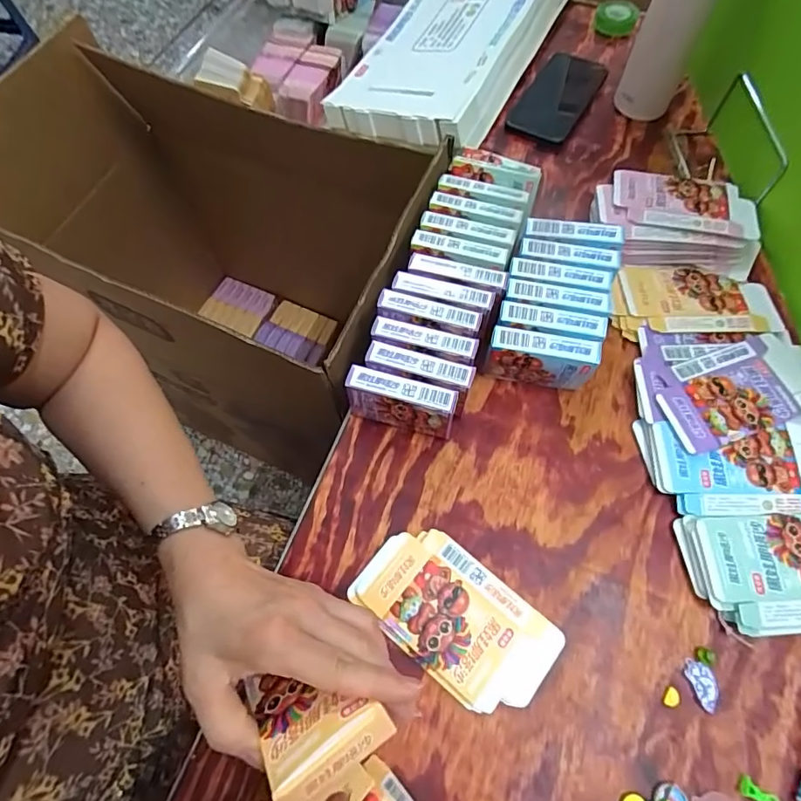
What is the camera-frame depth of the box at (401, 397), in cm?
44.2
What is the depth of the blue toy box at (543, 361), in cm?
45.9
